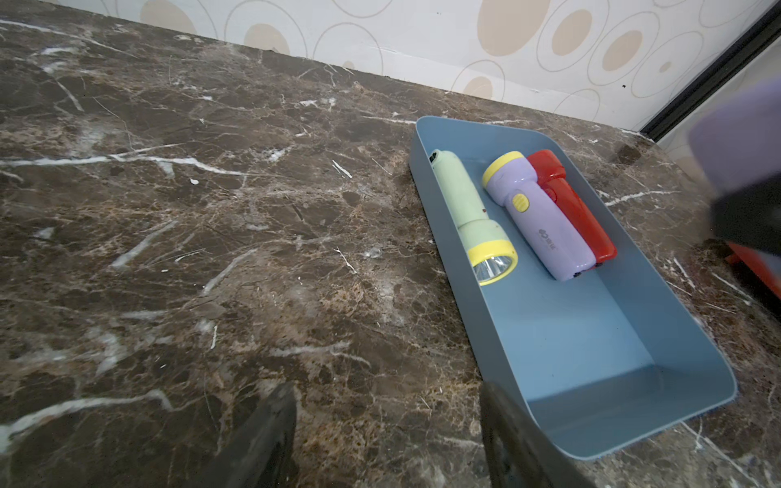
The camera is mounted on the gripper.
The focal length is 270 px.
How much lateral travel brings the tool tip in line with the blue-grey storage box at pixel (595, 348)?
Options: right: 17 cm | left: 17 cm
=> right: 17 cm
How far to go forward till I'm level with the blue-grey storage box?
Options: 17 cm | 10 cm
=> 10 cm
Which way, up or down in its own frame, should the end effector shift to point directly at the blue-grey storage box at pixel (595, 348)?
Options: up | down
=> down
